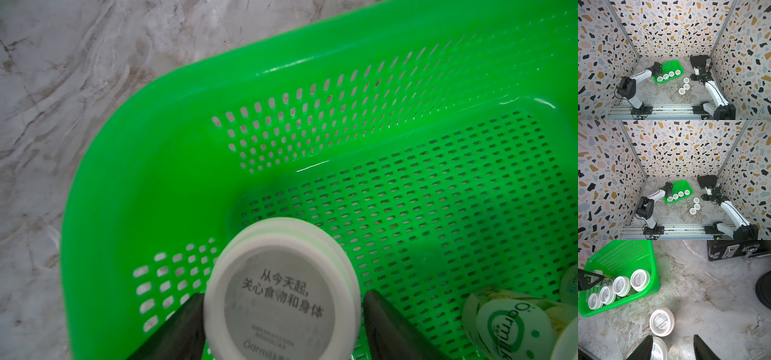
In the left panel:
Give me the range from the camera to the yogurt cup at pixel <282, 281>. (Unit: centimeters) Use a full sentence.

The estimated depth of the yogurt cup at pixel <282, 281> from the camera is 8.4 cm.

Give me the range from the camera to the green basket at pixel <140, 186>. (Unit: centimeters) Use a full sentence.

The estimated depth of the green basket at pixel <140, 186> from the camera is 9.2 cm.

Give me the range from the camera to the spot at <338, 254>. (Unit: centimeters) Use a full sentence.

The estimated depth of the spot at <338, 254> from the camera is 8.6 cm.

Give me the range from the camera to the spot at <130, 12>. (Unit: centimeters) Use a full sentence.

The estimated depth of the spot at <130, 12> from the camera is 19.8 cm.

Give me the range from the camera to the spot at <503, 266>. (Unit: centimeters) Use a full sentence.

The estimated depth of the spot at <503, 266> from the camera is 16.4 cm.

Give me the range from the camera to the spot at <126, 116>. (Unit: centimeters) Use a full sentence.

The estimated depth of the spot at <126, 116> from the camera is 8.4 cm.

